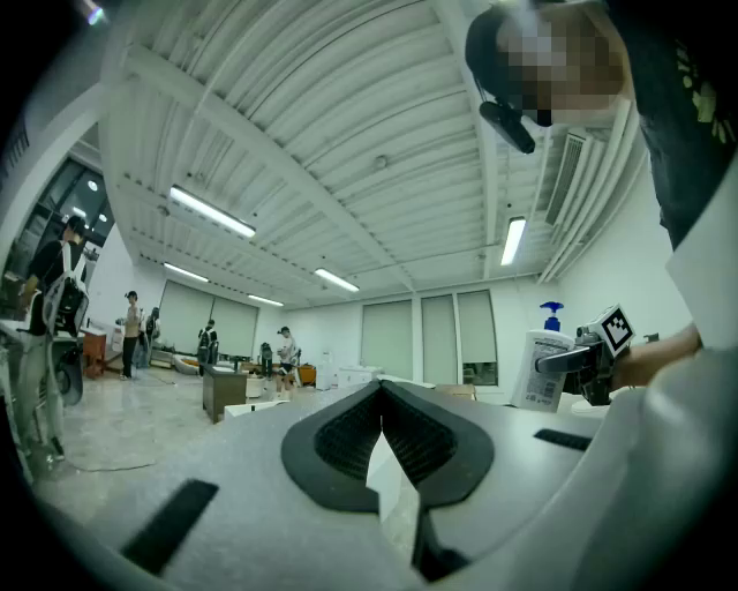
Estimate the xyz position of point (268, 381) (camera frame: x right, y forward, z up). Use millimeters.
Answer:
(-3106, 4348, -2539)

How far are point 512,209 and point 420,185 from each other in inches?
51.17

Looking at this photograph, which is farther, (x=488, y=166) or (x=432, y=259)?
(x=432, y=259)

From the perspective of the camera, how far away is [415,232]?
8.162 feet

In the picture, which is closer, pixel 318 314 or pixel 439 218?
pixel 439 218

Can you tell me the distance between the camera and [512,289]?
330.3 centimetres

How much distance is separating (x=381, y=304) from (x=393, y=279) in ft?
3.248

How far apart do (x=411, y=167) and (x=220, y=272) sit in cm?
513.6

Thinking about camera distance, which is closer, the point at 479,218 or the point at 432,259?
the point at 479,218

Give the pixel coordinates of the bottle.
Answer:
(539,393)

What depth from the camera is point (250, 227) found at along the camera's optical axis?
1879mm

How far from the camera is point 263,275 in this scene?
4037mm

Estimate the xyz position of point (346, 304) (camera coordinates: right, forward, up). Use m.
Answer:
(-0.849, 5.350, -0.278)

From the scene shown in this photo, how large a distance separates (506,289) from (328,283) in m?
4.274

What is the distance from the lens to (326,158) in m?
1.400

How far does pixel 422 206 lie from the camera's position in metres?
1.972

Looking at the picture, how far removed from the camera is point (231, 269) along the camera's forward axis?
3.663 m

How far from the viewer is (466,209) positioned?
1.943 metres
